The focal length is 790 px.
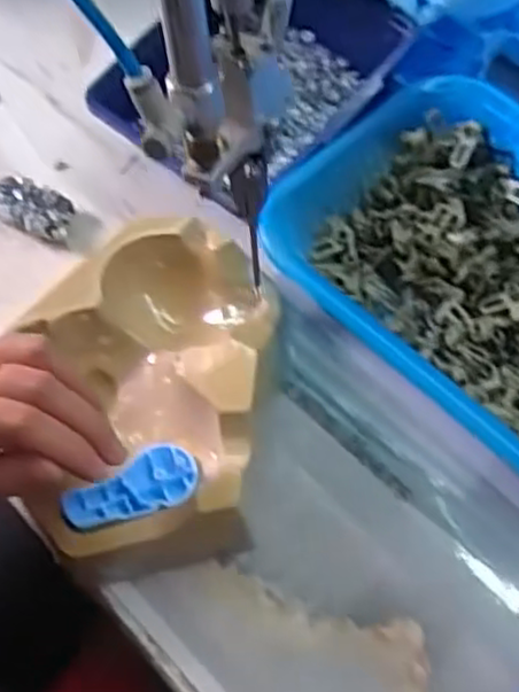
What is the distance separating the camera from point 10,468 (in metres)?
0.34

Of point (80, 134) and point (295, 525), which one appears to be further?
point (80, 134)

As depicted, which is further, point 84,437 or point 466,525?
point 466,525

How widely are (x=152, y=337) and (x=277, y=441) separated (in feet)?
0.30

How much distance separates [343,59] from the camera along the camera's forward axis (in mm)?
555

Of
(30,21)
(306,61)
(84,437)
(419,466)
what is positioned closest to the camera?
(84,437)

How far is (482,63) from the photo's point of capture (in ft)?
1.95

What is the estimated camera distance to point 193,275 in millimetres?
476

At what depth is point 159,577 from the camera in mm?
416

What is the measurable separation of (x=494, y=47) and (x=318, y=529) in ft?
1.22

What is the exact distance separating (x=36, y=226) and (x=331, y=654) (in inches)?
12.85

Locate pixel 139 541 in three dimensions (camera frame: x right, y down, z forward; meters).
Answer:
(-0.061, 0.099, 0.396)

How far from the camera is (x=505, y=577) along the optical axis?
0.42 m

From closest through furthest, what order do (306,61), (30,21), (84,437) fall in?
(84,437) < (306,61) < (30,21)

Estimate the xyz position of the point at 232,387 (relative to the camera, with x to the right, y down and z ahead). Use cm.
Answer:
(-1.4, 2.2, 41.3)

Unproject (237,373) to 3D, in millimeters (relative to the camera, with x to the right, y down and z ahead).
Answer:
(-11, 16, 418)

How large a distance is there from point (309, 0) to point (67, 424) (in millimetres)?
332

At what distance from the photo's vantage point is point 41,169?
22.48 inches

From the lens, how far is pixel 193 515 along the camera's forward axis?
38.4 centimetres

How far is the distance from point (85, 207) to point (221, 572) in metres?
0.27

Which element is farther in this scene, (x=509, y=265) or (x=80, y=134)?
(x=80, y=134)

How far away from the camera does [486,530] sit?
43.1 cm

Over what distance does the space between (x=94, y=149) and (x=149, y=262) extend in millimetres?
150
